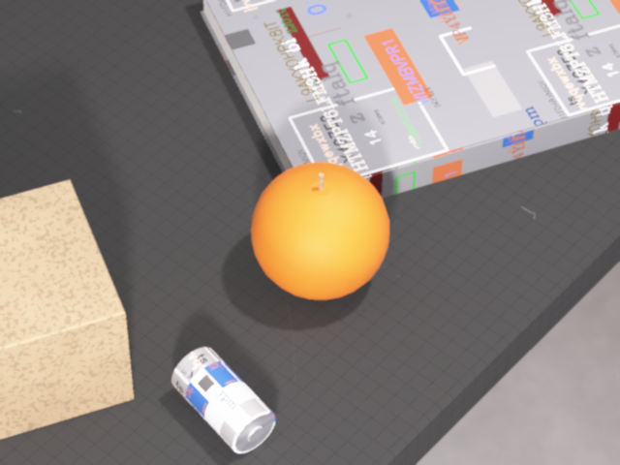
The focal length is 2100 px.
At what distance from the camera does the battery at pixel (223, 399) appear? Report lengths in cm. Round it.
100 cm

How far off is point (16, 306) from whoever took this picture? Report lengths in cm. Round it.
98 cm

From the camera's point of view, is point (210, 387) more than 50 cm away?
yep

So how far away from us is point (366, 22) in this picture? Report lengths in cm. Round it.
117 cm

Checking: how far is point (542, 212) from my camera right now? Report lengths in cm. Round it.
111 cm

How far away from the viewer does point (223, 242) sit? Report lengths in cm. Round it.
110 cm

